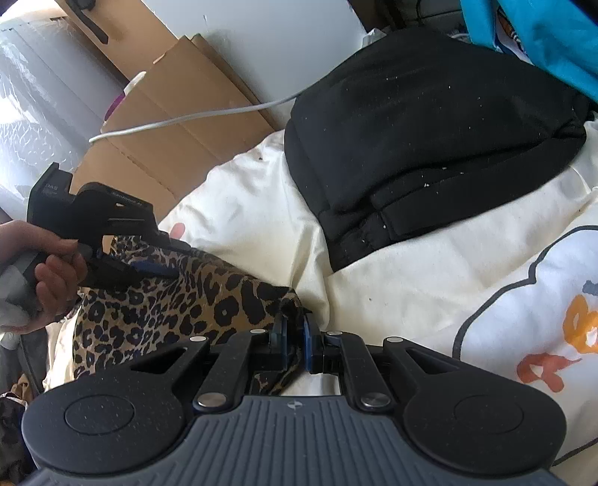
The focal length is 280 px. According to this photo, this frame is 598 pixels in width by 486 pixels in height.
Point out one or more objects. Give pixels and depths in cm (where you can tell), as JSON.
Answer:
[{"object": "folded black garment", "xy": [429, 141], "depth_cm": 15.8}, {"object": "white cable", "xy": [198, 115]}, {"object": "white blanket", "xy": [411, 291], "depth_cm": 15.0}]

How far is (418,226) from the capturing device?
0.16 meters

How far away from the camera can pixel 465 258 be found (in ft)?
0.46

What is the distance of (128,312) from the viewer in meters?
0.28

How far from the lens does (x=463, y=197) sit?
147 millimetres

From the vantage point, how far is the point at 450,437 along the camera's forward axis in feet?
0.13

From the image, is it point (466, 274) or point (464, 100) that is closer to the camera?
point (466, 274)

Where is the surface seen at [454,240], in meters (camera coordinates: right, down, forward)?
(0.093, -0.007, 0.149)

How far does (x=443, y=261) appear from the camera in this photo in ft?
0.48

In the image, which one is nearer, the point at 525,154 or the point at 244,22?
the point at 525,154

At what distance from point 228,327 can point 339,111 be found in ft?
0.69

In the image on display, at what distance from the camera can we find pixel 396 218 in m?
0.17

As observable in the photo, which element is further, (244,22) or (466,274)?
(244,22)

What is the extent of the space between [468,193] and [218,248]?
23.9 centimetres

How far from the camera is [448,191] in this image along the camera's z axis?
150 millimetres

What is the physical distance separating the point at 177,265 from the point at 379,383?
0.875 ft

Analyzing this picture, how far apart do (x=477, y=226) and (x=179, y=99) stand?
40.9 centimetres

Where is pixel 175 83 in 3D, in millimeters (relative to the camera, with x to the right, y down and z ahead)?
(-179, -248, 328)
